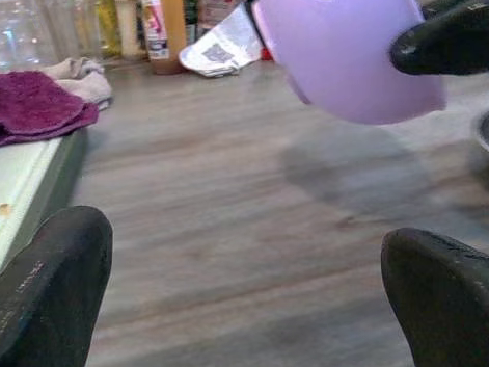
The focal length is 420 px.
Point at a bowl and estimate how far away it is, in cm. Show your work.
Position in the image: (331, 18)
Opposite edges: (276, 58), (421, 15)
Span in the image = √((421 − 276)² + (58 − 15)²) = 151 px
Physical span ≈ 6.8 cm
Depth = focal length × physical span ÷ span in the image = 420 × 6.8 ÷ 151 = 18.9 cm
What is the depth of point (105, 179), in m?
0.314
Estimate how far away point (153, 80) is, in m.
0.538
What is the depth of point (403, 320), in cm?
9.2
